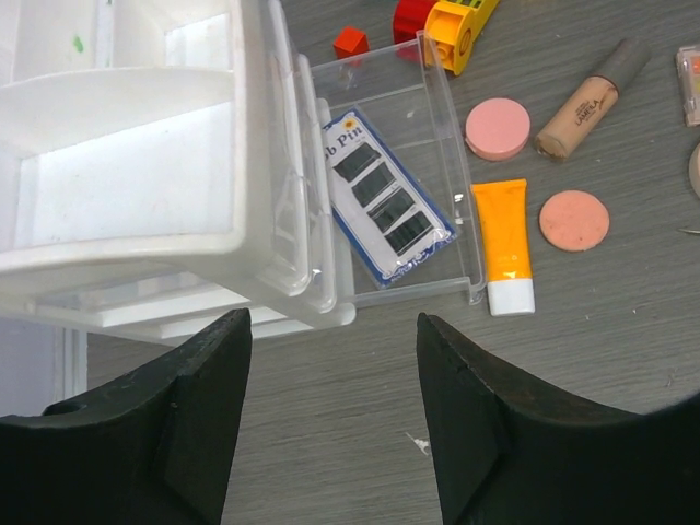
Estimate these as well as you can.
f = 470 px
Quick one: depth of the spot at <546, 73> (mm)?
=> approx. 439 mm
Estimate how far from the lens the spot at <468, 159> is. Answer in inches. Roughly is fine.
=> approx. 17 in
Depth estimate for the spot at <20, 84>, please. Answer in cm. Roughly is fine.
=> approx. 23 cm
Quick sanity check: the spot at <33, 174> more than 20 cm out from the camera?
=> yes
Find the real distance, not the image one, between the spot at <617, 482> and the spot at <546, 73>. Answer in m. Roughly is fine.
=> approx. 0.46 m
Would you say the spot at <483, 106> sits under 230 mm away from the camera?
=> no
